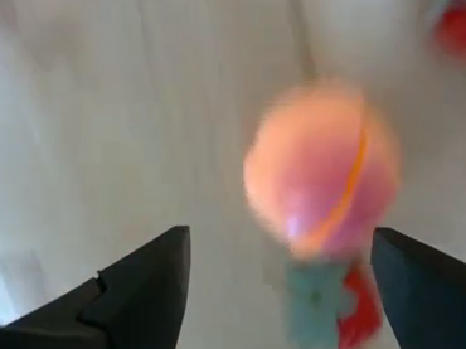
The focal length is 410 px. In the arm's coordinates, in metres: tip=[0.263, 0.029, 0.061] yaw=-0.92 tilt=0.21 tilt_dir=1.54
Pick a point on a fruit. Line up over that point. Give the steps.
Fruit: at (321, 168)
Where the gripper would land: (288, 218)
Gap right in the image ≈ 0.010 m
Gap up in the image ≈ 0.018 m
Image right, in the arm's axes = (cos(yaw), sin(yaw)) = (cos(-0.92), sin(-0.92)) = (0.606, -0.796)
Image up, in the arm's axes = (-sin(yaw), cos(yaw)) = (0.796, 0.606)
Move = gap right × image right + gap up × image up = 0.010 × (0.606, -0.796) + 0.018 × (0.796, 0.606) = (0.020, 0.003) m
Target = tip + move = (0.263, 0.029) + (0.020, 0.003) = (0.283, 0.032) m
Length of the move = √(0.020² + 0.003²) = 0.02022 m
Already lined up (within 0.02 m)? 0.02022 ≥ 0.02, so no
